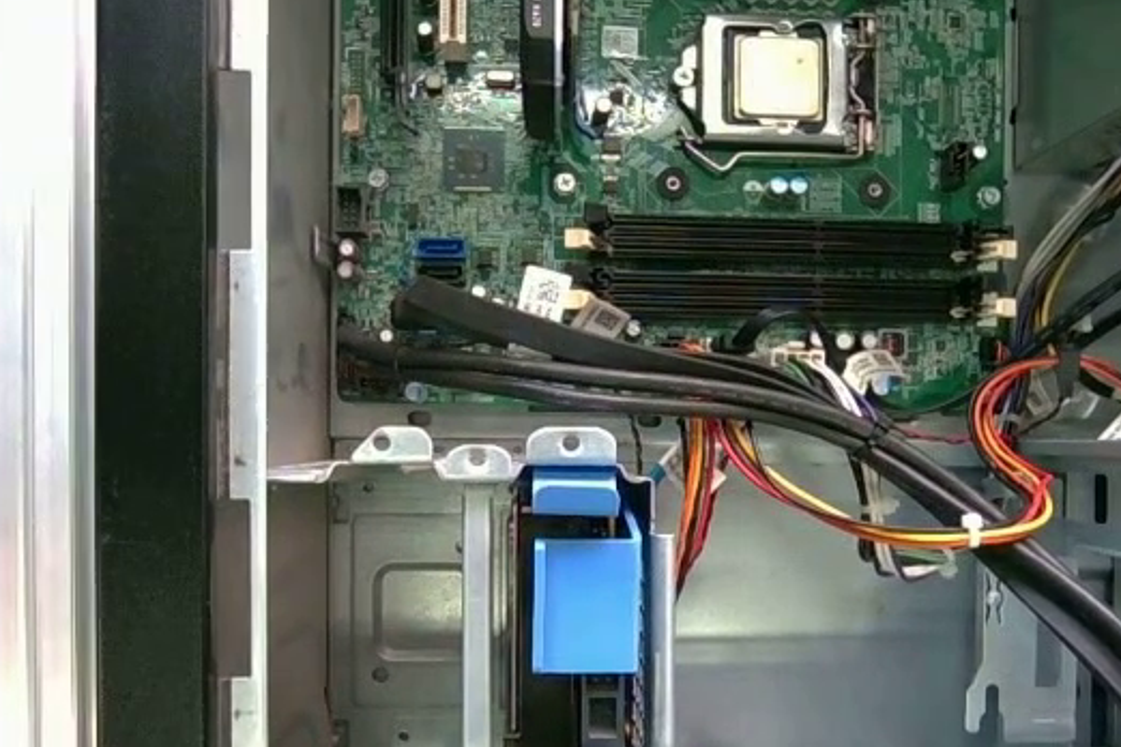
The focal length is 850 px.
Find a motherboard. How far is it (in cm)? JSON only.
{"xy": [660, 136], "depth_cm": 30.8}
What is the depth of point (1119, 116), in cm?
27.3
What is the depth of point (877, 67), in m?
0.312
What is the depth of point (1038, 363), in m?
0.282
